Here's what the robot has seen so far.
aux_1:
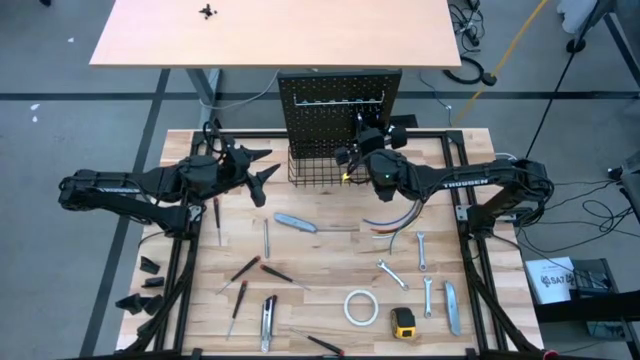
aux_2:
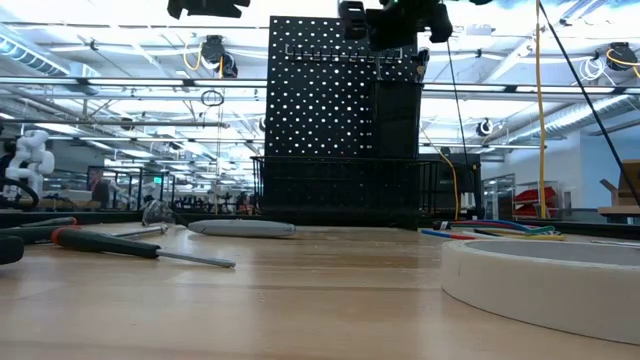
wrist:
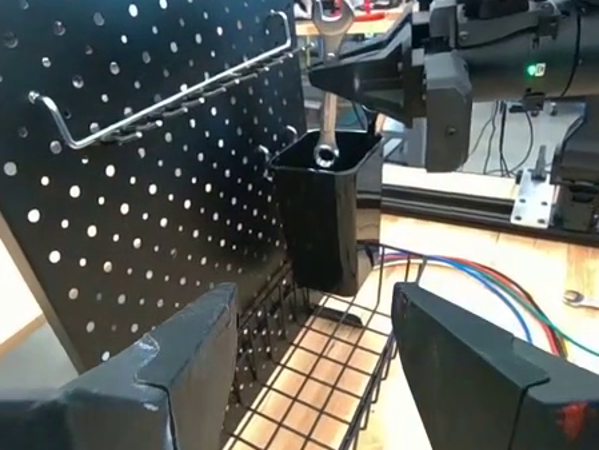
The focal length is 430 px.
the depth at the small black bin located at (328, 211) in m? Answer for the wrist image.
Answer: ~0.361 m
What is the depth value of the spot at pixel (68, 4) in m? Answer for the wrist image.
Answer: ~0.206 m
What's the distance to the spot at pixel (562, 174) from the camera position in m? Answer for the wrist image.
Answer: ~0.601 m
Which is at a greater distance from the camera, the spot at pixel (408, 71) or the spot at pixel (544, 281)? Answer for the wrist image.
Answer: the spot at pixel (544, 281)
